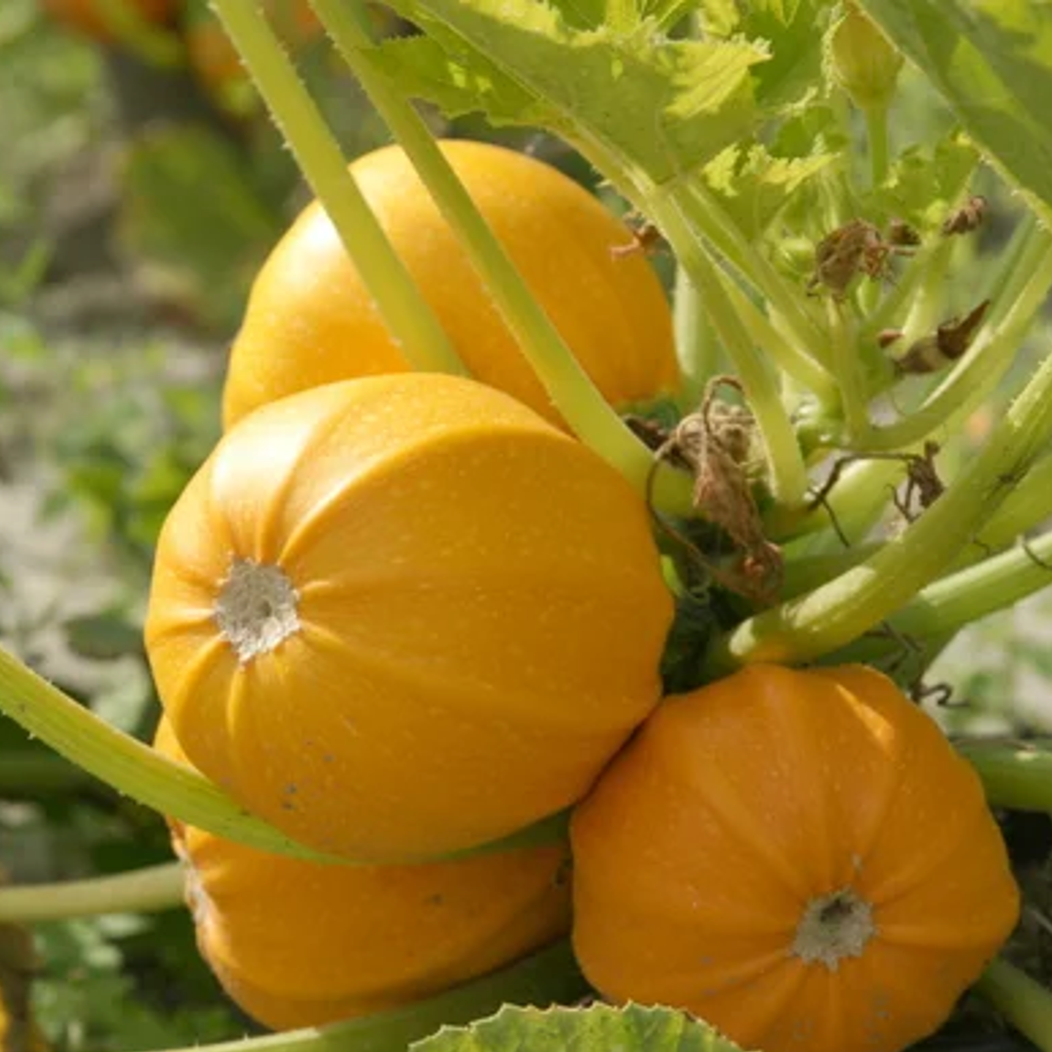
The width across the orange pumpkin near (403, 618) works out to 128 mm.
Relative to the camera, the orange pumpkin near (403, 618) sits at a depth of 944 mm.
